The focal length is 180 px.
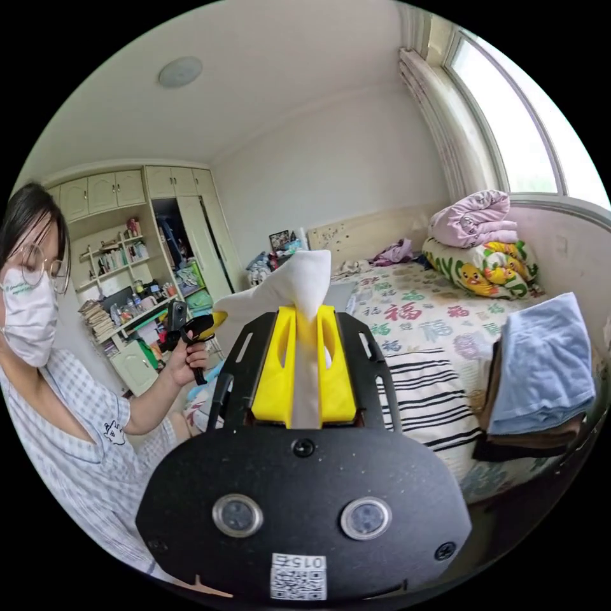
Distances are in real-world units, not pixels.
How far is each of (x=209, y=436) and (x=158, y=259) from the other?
9.751ft

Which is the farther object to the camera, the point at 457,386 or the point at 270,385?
the point at 457,386

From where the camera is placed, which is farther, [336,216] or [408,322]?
[336,216]

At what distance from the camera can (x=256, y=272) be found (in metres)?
2.509

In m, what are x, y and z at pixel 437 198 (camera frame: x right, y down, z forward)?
(1.663, -1.454, 1.687)

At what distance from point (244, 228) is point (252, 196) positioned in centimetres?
57.9

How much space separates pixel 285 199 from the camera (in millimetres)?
2427

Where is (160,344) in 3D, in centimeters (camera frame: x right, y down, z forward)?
(-213.4, 47.7, 204.6)

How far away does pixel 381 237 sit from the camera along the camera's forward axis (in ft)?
7.004

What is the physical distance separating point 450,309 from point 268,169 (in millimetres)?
3020

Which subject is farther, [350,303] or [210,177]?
[210,177]

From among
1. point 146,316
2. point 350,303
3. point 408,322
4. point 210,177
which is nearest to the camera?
point 408,322

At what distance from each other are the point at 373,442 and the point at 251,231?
3.263m

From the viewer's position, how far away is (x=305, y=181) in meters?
2.223

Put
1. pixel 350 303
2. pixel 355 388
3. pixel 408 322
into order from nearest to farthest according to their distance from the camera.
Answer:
pixel 355 388
pixel 408 322
pixel 350 303

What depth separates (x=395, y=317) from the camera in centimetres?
91.9

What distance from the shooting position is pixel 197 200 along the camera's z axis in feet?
7.676

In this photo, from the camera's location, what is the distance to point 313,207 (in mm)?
2346

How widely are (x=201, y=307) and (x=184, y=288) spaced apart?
0.393 metres

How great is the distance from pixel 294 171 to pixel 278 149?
20.53 inches

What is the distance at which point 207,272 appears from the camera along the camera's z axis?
101.53 inches

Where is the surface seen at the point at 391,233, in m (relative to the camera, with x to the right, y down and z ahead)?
(1.074, -1.007, 2.078)

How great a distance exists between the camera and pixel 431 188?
1.664 meters
